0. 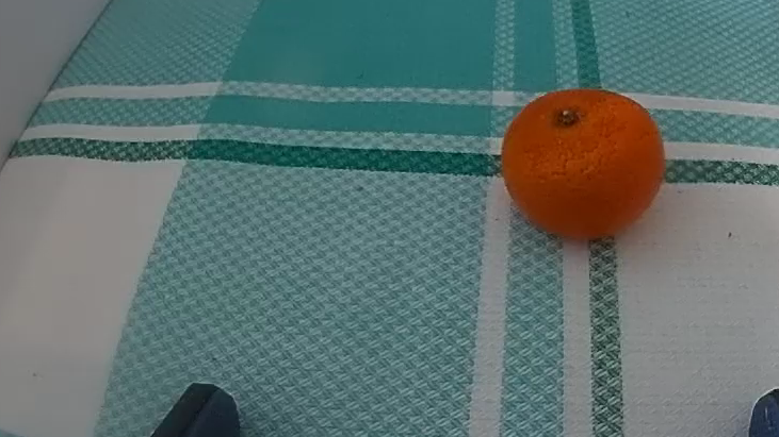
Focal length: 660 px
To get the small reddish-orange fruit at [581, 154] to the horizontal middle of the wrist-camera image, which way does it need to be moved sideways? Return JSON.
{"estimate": "left"}
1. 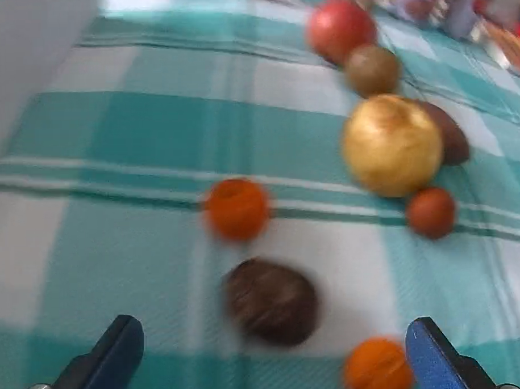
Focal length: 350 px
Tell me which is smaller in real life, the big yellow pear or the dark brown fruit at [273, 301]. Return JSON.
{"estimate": "dark brown fruit"}
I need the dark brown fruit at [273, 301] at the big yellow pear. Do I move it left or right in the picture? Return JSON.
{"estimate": "right"}
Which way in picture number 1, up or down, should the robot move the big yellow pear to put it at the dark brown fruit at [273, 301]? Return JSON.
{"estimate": "down"}
